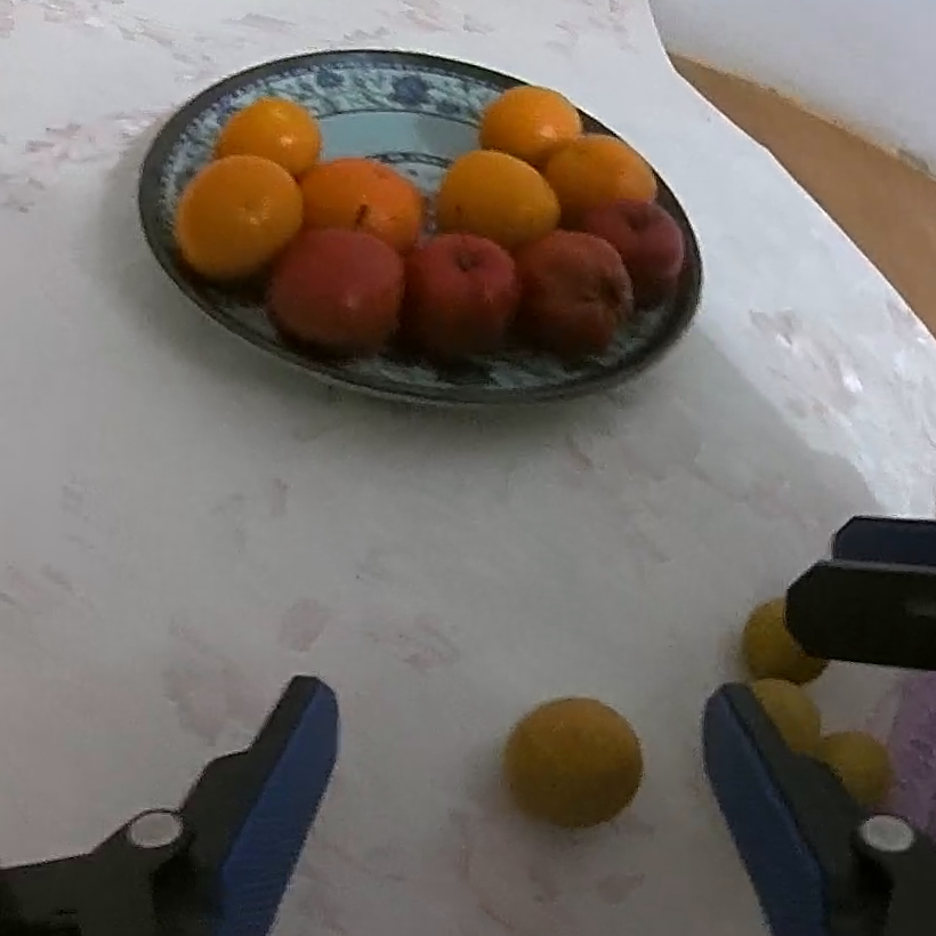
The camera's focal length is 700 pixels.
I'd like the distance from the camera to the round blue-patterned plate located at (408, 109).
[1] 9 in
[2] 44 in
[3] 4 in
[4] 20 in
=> 1
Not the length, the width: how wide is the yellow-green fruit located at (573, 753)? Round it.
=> 1 in
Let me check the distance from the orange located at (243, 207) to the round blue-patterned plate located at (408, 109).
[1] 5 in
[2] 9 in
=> 1
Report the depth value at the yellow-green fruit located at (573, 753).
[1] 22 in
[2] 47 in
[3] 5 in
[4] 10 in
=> 3
